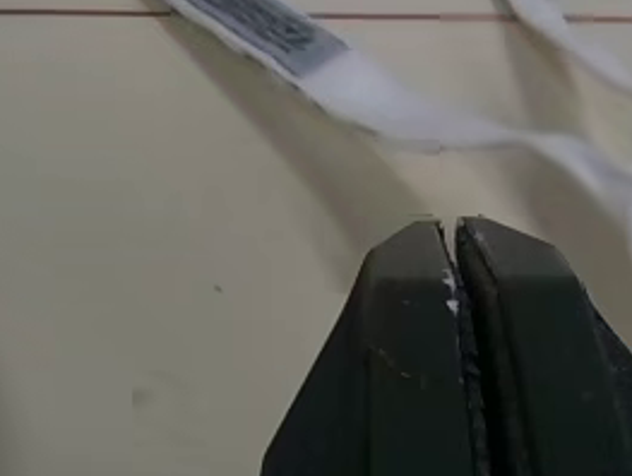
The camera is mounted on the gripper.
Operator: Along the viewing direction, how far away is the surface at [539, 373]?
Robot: Around 6.7cm.
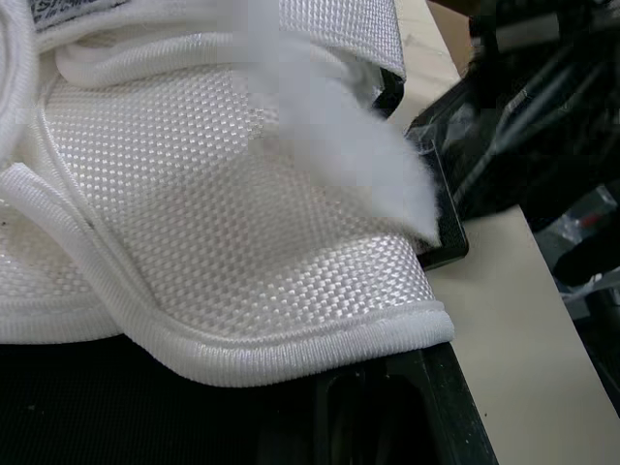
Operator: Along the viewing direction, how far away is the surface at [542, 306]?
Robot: Around 15.8cm.
